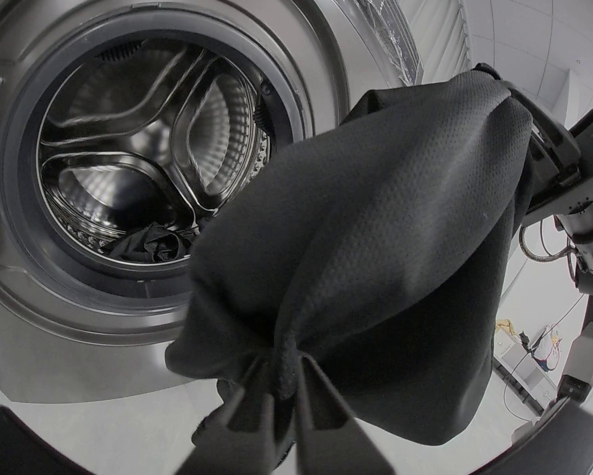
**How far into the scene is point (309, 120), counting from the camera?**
226 millimeters

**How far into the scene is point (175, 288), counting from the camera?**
251 millimeters

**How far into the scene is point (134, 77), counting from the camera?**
250 millimeters

